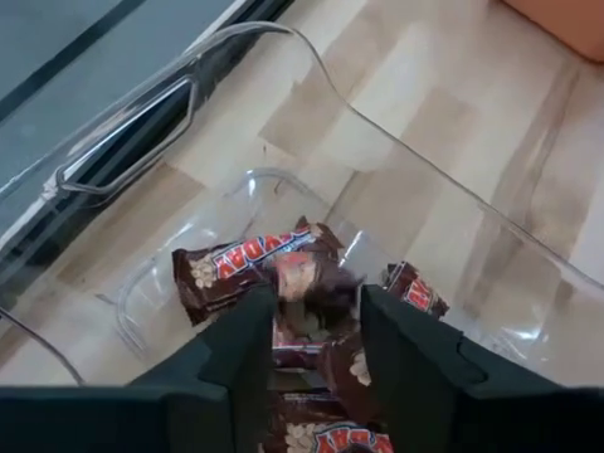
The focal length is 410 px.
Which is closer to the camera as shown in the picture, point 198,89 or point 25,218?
point 25,218

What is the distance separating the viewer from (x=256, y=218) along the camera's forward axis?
26.8 cm

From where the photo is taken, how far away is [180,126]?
294 mm

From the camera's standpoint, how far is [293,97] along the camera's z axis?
30.8 cm

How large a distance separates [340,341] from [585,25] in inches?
12.02

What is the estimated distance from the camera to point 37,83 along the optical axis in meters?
1.352

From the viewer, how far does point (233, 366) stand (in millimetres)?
63

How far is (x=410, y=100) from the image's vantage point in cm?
31.1

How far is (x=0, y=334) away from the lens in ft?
0.756

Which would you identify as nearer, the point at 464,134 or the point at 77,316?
the point at 77,316

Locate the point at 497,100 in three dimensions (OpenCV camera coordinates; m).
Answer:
(0.147, -0.095, 0.314)

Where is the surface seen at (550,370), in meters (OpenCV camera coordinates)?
(0.141, 0.082, 0.237)

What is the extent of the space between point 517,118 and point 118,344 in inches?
12.34

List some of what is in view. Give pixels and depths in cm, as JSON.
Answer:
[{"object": "blurred dark brown bar", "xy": [307, 283], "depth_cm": 20.6}]

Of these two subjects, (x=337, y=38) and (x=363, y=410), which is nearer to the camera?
(x=363, y=410)

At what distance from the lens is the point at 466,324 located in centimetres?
24.5

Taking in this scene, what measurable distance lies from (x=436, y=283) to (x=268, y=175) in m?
0.129

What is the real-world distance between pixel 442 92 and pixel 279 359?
0.233 m
